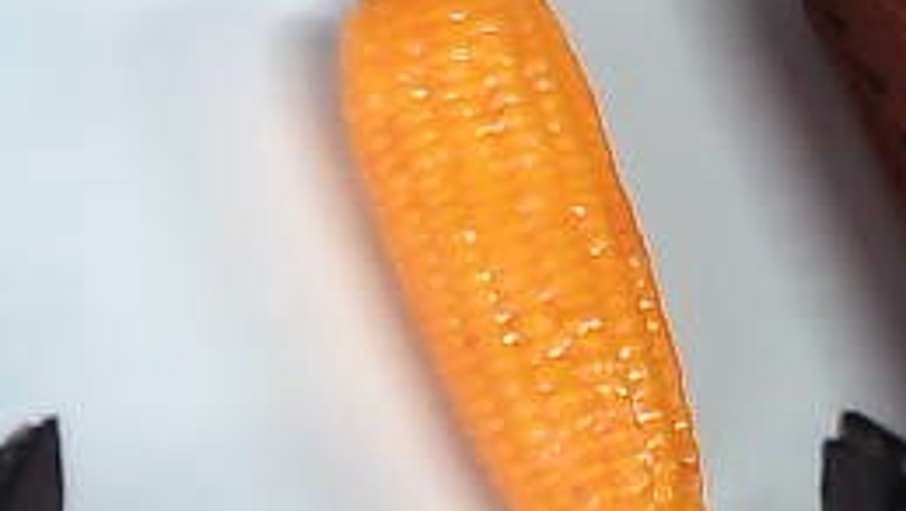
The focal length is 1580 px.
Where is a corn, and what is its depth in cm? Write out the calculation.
Location: (484, 159)
Endpoints: (419, 322), (640, 244)
Size in pixels = sqrt((640 - 419)^2 + (322 - 244)^2) = 234 px
Physical size ≈ 4.6 cm
Depth = focal length * physical size / size in pixels = 1580 * 4.6 / 234 = 31.1 cm
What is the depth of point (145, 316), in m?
0.318
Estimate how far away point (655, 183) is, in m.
0.388
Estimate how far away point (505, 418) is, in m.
0.297
